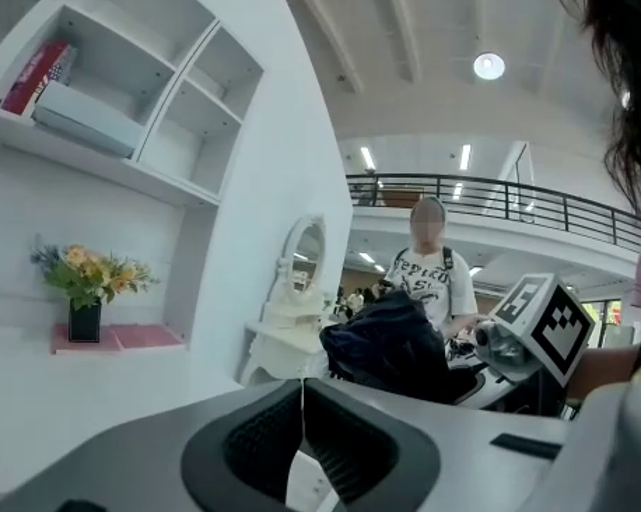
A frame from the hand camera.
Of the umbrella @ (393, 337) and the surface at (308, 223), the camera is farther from the surface at (308, 223).
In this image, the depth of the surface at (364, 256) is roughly 579 centimetres.
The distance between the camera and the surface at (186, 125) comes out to 67 centimetres.
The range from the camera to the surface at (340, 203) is 219 centimetres.
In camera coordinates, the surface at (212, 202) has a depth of 63 centimetres.
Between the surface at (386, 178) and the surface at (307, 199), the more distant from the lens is the surface at (386, 178).
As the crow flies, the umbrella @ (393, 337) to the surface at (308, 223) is 143 centimetres.
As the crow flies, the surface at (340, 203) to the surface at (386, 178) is 311 centimetres.
